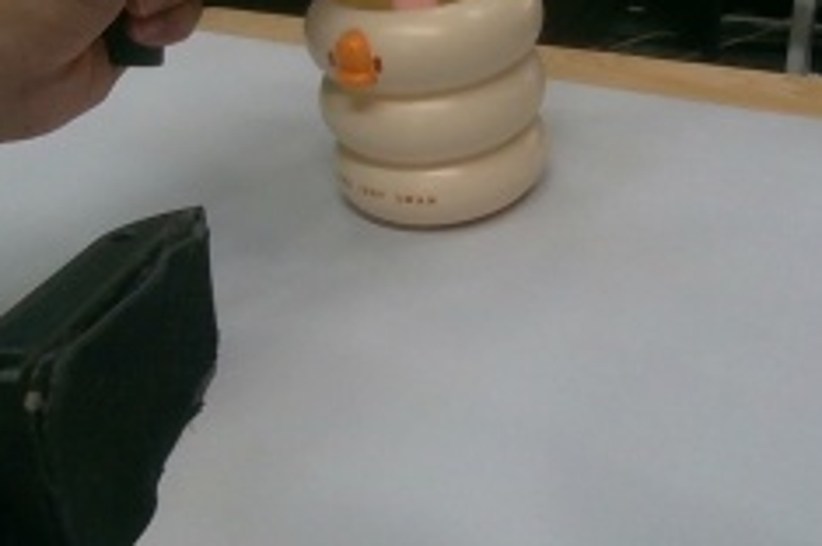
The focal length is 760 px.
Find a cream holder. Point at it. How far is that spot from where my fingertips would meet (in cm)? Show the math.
Where the fingertips would meet: at (513, 253), depth: about 11.2 cm
Cream holder: at (435, 78), depth: about 29.8 cm
Ahead = object depth - fingertip depth = 29.8 - 11.2 = 18.6 cm
Right of the fingertips: about -1.6 cm
Down from the fingertips: about -5.8 cm
Straight-line distance = sqrt(ahead^2 + right^2 + down^2) = sqrt(18.6^2 + (-1.6)^2 + (-5.8)^2) = 19.5 cm
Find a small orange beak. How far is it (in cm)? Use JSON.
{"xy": [355, 61], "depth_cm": 29.4}
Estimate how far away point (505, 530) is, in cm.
21.2
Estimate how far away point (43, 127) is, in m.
0.254
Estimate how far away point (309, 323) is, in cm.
29.5
